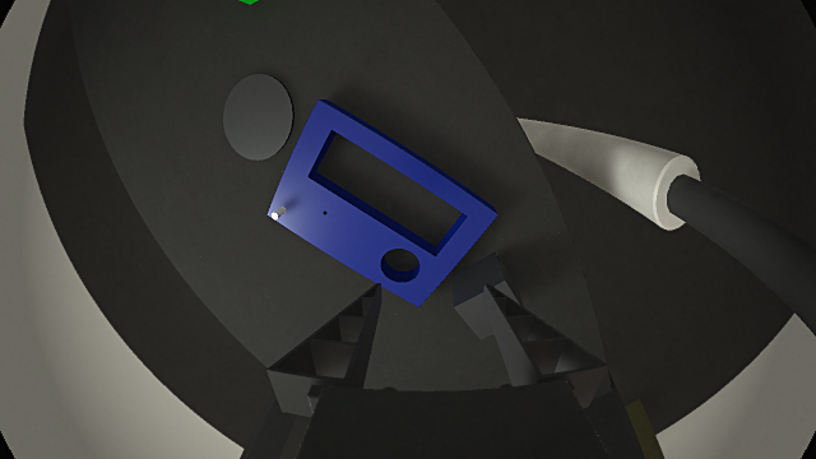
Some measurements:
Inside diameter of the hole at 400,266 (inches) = 1.6
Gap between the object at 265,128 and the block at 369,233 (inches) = 0.7
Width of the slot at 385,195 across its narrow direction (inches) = 2.0
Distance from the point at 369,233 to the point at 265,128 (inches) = 6.0
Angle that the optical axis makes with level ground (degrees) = 65
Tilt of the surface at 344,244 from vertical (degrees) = 90
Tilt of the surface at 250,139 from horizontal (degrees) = 0
